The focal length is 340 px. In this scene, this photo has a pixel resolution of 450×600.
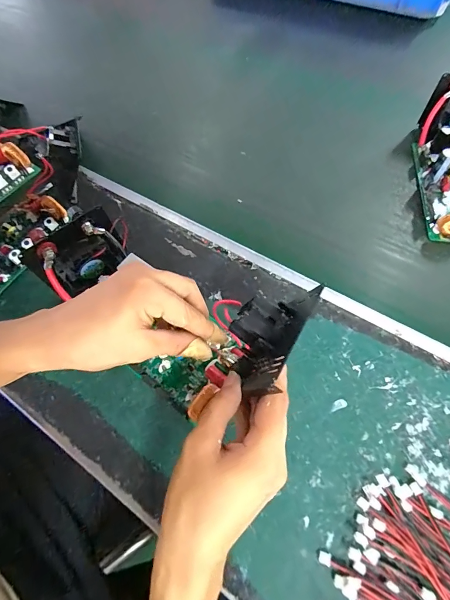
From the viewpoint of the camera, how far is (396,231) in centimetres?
46.0

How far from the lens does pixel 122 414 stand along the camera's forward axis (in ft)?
1.192

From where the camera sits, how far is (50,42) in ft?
3.342

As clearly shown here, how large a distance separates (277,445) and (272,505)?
11.1 cm

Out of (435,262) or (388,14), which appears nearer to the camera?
(435,262)

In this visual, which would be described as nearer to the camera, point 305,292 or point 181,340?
point 181,340

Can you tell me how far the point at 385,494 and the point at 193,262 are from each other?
0.298m

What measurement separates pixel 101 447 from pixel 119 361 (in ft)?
0.474

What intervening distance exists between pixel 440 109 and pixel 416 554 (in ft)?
1.742

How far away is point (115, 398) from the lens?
0.368 m

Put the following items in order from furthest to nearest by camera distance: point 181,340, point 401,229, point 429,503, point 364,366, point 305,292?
1. point 401,229
2. point 305,292
3. point 364,366
4. point 429,503
5. point 181,340

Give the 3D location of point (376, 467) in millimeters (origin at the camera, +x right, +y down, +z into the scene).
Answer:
(134, 144, 331)

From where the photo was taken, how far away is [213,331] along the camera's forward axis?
28.3 cm

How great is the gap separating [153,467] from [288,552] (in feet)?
0.434

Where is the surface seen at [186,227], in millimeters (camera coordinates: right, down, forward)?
(-53, -103, 458)

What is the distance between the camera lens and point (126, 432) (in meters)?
0.357

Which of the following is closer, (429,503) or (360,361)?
(429,503)

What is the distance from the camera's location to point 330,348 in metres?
0.375

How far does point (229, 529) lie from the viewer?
0.779 feet

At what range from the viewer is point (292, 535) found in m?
0.317

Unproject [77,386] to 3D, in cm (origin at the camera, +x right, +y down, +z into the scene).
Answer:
(-15.7, 8.7, 37.7)

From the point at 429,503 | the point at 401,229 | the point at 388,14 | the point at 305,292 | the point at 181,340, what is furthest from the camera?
the point at 388,14

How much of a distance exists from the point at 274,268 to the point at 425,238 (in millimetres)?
202
